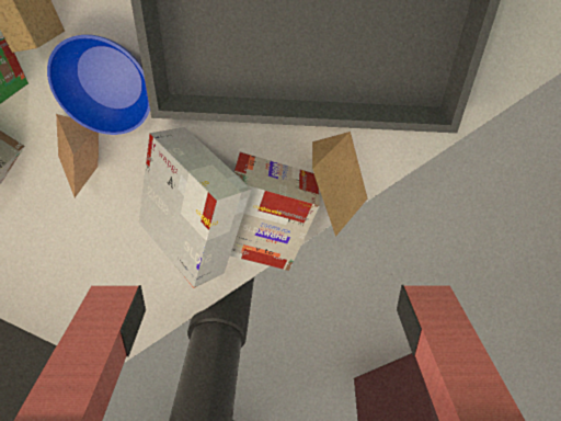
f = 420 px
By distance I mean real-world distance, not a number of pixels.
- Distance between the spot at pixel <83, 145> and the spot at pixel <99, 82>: 63 mm
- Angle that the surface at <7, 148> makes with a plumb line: 0°
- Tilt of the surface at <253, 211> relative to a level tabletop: 0°
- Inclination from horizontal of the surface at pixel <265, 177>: 90°
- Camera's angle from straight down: 38°
